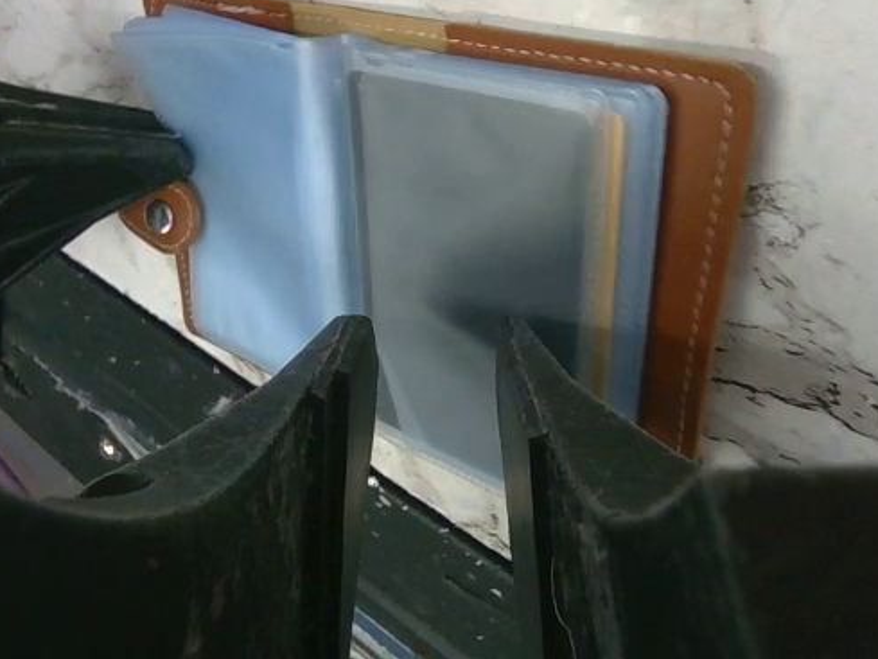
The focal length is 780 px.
Input: If the left half of the photo were blacked out, could you still see the leather at [706, 85]? Return JSON.
Output: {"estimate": "yes"}
Input: To tow the leather at [706, 85] toward the nearer side edge of the picture, do you pull it right? Return JSON.
Output: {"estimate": "yes"}
